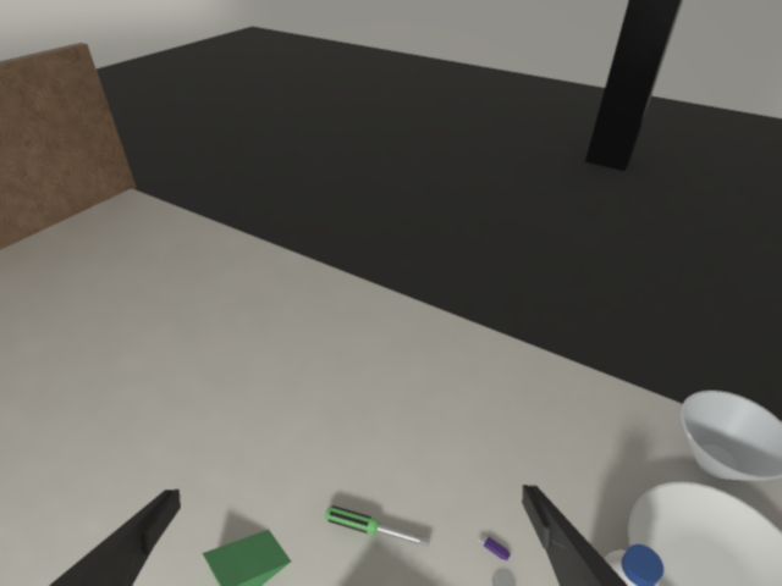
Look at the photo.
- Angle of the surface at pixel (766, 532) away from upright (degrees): 40 deg
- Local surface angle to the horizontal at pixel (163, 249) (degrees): 0 deg
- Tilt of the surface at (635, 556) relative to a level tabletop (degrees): 0 deg
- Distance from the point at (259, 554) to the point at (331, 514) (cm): 8.2 centimeters
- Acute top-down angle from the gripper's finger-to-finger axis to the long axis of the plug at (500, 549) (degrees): 38 deg
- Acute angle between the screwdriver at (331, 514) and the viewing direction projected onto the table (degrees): 74 deg
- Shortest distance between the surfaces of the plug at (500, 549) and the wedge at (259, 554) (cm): 19.8 centimeters
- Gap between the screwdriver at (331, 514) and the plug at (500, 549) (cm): 5.3 centimeters
